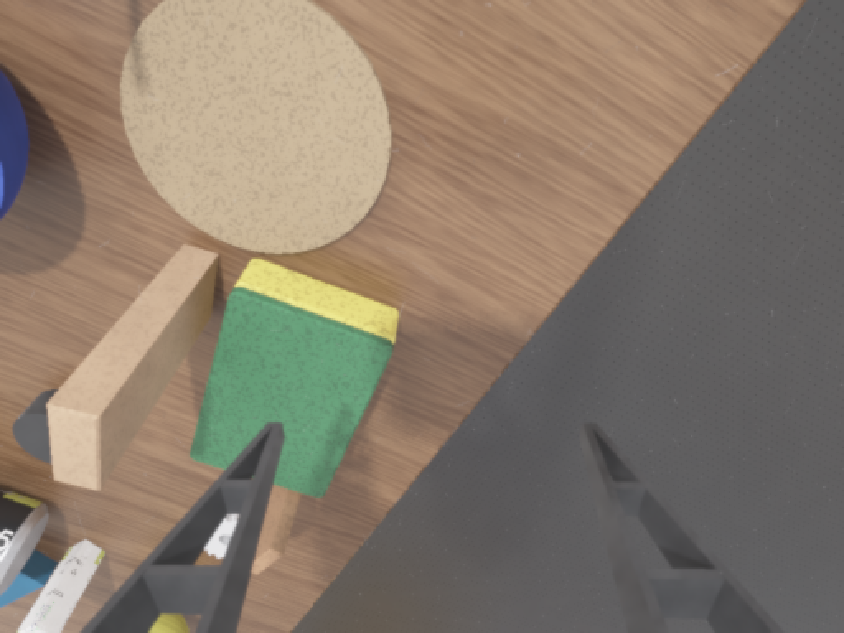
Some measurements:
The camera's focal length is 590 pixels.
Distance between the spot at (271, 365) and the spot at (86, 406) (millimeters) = 79
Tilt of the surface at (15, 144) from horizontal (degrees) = 75
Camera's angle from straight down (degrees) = 34
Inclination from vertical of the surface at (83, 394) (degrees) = 0
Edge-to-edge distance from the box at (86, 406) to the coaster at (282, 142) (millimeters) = 9
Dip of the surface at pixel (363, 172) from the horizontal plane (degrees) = 0
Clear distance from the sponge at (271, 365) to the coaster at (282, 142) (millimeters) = 4
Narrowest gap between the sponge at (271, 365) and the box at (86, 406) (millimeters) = 10
